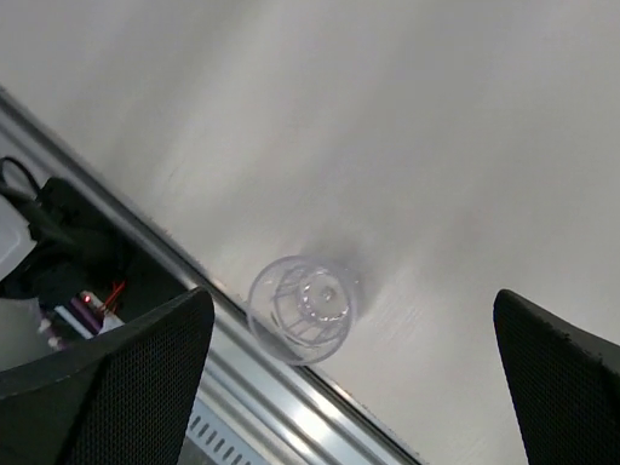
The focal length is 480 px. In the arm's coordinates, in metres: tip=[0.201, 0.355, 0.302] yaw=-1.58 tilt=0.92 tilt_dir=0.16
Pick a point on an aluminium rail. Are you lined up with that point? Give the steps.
Aluminium rail: at (334, 419)
Spot straight below the gripper: (422, 273)
Gap right in the image ~ -0.081 m
Gap up in the image ~ -0.139 m
Image right, in the arm's axes = (cos(yaw), sin(yaw)) = (cos(-1.58), sin(-1.58)) = (-0.009, -1.000)
Image up, in the arm's axes = (-sin(yaw), cos(yaw)) = (1.000, -0.009)
Move = gap right * image right + gap up * image up = -0.081 * (-0.009, -1.000) + (-0.139) * (1.000, -0.009) = (-0.138, 0.082) m
Goal = tip + move = (0.201, 0.355) + (-0.138, 0.082) = (0.063, 0.437) m
Distance to move = sqrt((-0.138)**2 + 0.082**2) = 0.161 m
Lined up (within 0.02 m)? 0.161 >= 0.02, so no
